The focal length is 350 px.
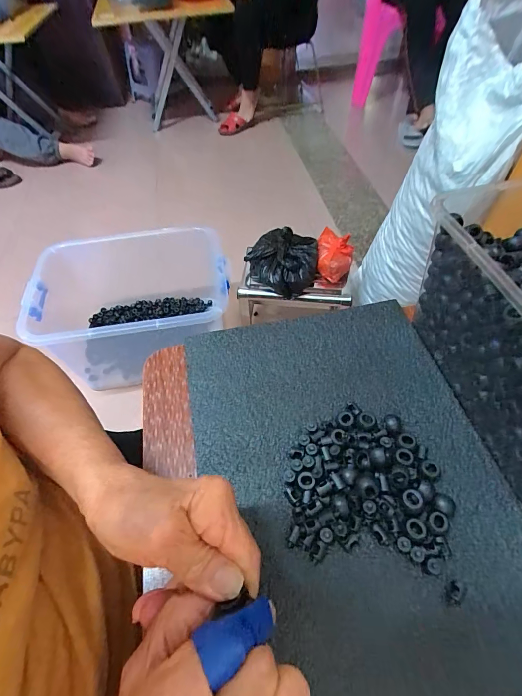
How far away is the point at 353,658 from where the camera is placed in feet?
0.739

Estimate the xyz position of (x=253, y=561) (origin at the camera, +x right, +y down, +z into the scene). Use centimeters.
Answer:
(-0.4, 12.1, 19.7)

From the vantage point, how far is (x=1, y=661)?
195 millimetres

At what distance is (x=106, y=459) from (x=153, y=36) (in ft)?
7.989

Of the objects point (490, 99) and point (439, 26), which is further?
point (439, 26)

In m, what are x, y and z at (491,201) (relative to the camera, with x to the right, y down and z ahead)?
(0.390, -0.248, 0.586)

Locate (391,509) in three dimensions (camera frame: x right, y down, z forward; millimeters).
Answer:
(97, 120, 258)

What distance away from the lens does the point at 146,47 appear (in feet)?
6.642

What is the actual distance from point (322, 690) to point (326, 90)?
2.669 meters

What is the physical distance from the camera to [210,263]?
105.4cm

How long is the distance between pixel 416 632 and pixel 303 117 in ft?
8.607

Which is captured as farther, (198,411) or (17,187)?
(17,187)

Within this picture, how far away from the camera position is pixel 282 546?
0.857 feet

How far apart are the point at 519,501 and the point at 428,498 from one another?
7.5cm

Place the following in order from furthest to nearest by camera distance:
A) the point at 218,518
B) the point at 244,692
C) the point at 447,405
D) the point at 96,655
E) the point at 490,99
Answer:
the point at 490,99 → the point at 447,405 → the point at 96,655 → the point at 218,518 → the point at 244,692

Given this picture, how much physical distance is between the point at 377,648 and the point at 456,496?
12.3 cm

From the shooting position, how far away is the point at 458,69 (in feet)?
1.885

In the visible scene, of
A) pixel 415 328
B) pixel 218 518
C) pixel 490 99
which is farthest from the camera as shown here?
pixel 490 99

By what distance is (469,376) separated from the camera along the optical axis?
12.24 inches

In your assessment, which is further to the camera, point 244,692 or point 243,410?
point 243,410

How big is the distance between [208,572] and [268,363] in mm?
204

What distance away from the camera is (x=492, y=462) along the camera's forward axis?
294mm

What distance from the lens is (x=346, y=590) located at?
24.6 cm
